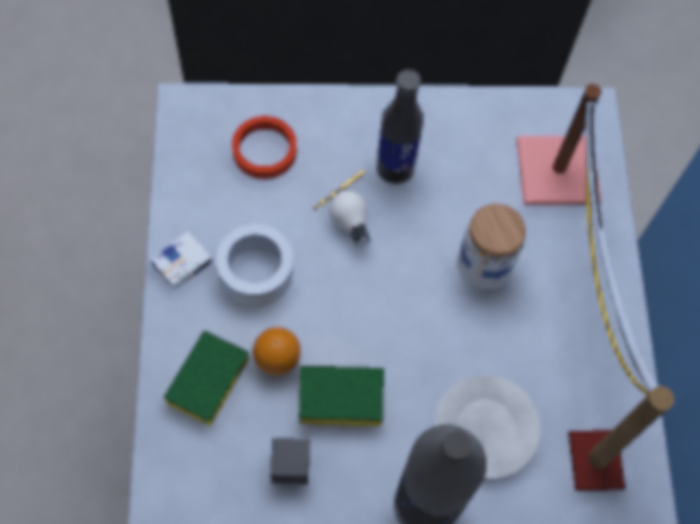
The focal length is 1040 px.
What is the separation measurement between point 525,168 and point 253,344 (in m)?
0.493

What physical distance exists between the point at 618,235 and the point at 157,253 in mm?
678

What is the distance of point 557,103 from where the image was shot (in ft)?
5.375

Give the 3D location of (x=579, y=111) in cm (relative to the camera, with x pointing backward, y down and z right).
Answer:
(-142.0, -20.5, 31.3)

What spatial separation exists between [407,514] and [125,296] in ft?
4.369

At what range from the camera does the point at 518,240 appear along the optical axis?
1399mm

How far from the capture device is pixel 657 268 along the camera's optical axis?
207.2 cm

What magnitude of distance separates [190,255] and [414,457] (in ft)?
1.643

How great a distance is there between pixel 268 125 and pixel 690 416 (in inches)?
37.13

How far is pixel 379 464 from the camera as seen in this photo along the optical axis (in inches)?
54.77

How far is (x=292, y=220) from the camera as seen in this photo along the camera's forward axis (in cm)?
153.6

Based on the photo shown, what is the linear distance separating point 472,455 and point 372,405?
288 mm

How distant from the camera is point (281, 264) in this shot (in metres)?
1.454

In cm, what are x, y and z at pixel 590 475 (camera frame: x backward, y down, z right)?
(-138.0, 28.3, 31.9)

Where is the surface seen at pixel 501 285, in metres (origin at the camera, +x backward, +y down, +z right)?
(-1.498, 0.034, 0.218)

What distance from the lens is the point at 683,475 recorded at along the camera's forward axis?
1926 millimetres

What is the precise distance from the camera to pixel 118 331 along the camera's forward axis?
95.05 inches

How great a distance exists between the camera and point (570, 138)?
1.477 metres
